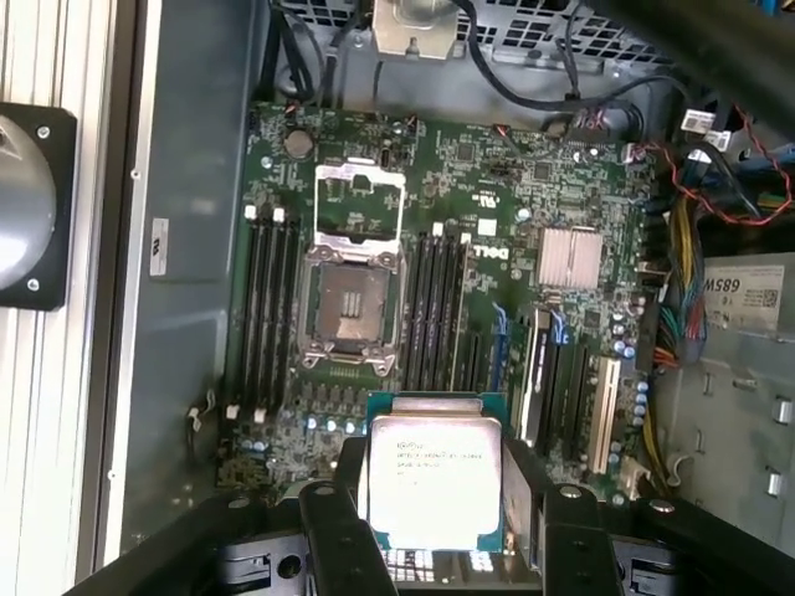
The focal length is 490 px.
Taking its longest dimension, the CPU socket measures about 14.5 cm.
The span of the CPU socket from edge to edge is 7.3 cm.
The camera's distance to the green motherboard comes out to 36.2 cm.
